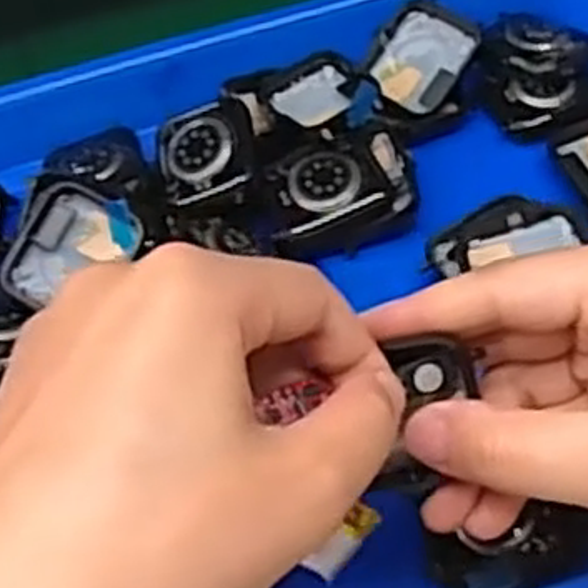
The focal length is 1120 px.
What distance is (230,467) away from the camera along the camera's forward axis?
21.4 cm

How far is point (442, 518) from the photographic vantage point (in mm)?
287

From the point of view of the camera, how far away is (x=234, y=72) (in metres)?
0.42

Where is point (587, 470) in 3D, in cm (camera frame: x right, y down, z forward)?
(6.5, 3.9, 24.9)

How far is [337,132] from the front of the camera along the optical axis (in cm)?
38.8

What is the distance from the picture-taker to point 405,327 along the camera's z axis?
28.0 centimetres

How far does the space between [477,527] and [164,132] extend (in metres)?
0.19

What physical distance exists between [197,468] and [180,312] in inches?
1.21

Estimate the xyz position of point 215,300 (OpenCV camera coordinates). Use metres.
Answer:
(-0.016, 0.001, 0.226)

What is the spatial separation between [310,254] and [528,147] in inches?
3.58

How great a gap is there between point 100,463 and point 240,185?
0.607 ft

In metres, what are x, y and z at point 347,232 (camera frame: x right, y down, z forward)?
(0.018, -0.021, 0.380)

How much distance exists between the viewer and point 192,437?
212mm

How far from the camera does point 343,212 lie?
376 millimetres

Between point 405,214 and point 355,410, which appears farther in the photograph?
point 405,214

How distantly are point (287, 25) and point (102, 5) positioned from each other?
1.54 meters

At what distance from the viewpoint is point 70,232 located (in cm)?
37.2

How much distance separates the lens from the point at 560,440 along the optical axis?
9.90 inches

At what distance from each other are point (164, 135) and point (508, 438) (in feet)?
0.64
